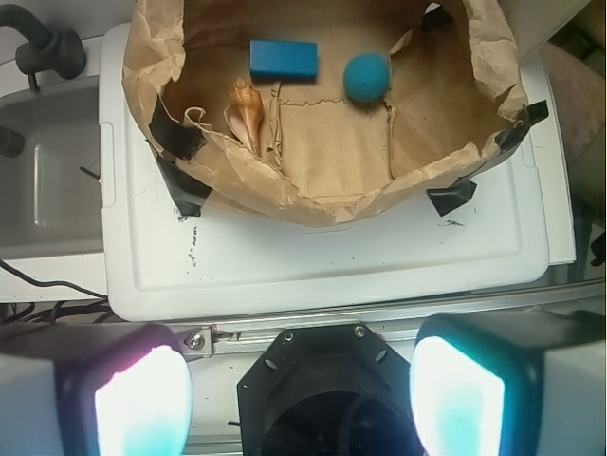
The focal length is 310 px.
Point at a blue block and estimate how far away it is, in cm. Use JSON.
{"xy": [275, 59], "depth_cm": 27.8}
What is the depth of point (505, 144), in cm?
15.6
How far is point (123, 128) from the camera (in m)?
0.293
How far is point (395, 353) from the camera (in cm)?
24.9
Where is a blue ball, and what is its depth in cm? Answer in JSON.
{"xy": [367, 71], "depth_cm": 25.9}
